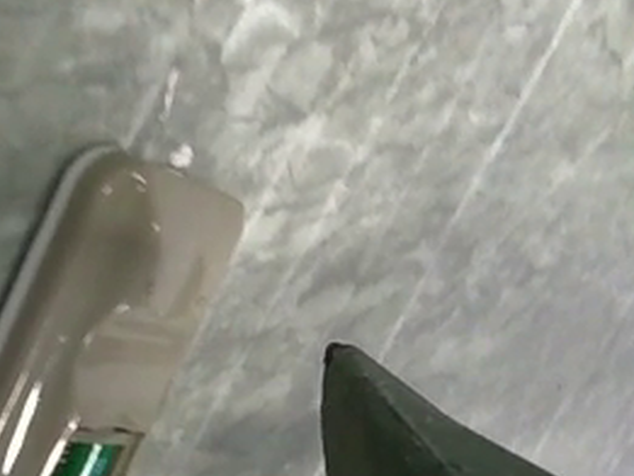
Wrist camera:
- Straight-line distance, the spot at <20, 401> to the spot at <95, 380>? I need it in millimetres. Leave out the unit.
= 17
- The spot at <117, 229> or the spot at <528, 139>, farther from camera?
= spot at <528, 139>
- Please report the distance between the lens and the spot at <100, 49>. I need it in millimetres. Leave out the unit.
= 185
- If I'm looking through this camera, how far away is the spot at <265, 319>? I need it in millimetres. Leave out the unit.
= 269
